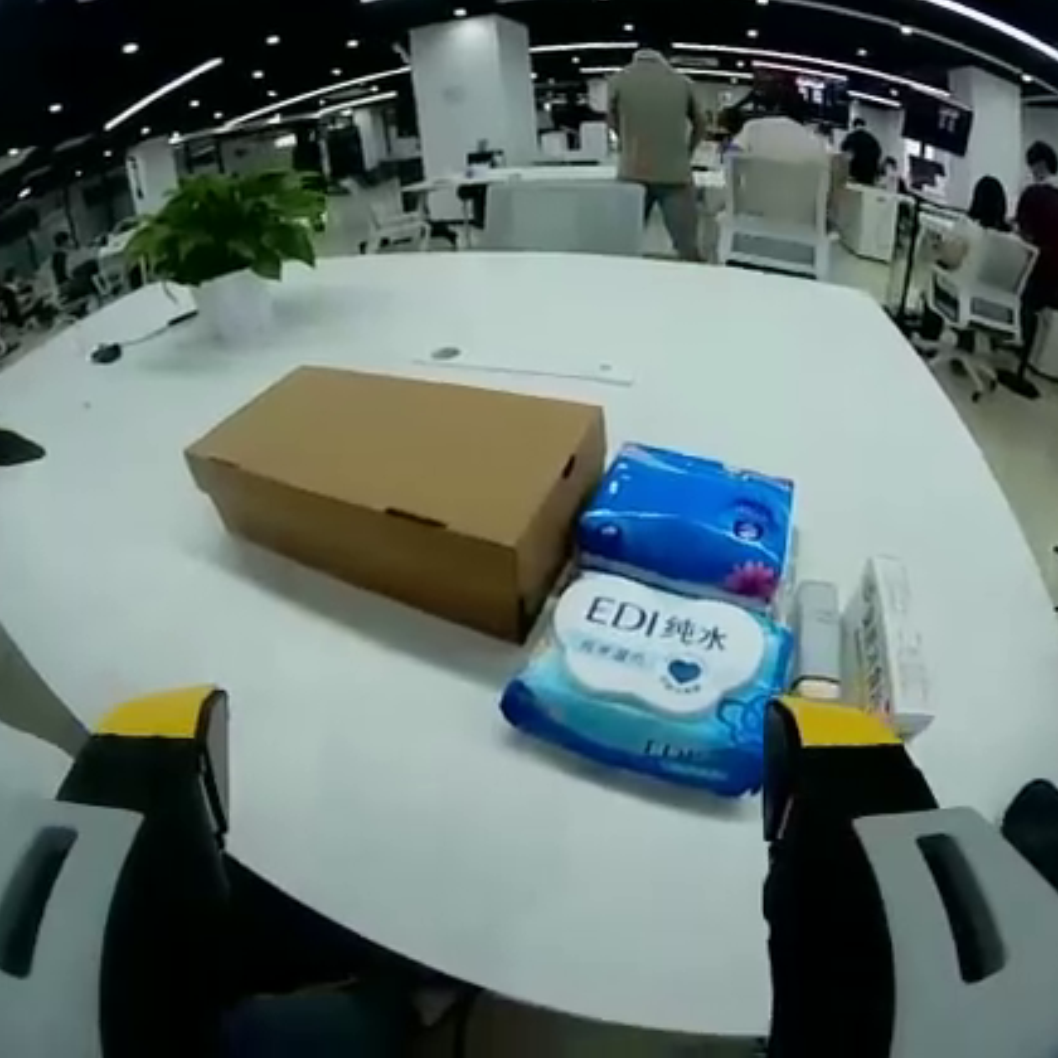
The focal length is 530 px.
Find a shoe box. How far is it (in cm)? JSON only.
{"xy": [404, 484], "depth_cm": 32.2}
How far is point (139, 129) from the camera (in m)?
4.762
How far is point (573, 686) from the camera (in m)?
0.239
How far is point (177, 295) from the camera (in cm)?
137.1
